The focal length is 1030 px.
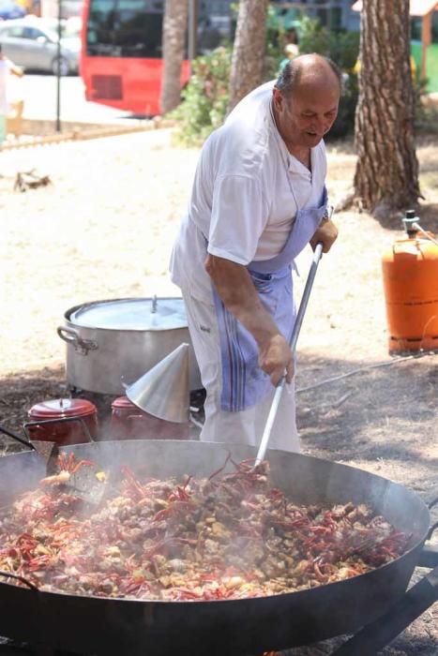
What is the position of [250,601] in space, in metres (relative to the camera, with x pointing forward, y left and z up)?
(2.62, -0.08, -0.69)

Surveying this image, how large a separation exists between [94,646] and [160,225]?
9108 millimetres

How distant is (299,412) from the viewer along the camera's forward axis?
652cm

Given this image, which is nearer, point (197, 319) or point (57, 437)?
point (197, 319)

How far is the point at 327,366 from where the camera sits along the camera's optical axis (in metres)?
7.35

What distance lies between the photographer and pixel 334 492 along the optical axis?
3504mm

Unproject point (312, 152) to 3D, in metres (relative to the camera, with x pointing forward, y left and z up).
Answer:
(3.75, -0.34, 0.64)

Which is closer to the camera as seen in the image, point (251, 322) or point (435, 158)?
point (251, 322)

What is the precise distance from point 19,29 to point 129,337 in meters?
27.8

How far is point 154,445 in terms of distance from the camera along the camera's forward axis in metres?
3.65

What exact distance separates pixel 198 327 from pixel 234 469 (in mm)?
669

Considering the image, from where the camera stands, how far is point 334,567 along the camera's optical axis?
3.04 m

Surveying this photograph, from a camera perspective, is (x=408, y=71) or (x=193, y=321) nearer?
(x=193, y=321)

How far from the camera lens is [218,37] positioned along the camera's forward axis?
21.2m

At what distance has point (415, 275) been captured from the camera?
712cm

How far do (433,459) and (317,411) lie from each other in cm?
108

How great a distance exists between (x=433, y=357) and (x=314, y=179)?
3.81 metres

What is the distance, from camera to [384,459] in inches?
222

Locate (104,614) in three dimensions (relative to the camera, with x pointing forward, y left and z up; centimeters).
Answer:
(261, 29, -72)

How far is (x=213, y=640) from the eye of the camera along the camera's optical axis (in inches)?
105

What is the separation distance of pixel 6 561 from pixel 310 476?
3.53 ft

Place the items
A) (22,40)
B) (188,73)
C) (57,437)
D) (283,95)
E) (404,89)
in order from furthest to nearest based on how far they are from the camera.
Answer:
(22,40), (188,73), (404,89), (57,437), (283,95)

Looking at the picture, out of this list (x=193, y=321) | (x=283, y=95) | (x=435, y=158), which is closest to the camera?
(x=283, y=95)
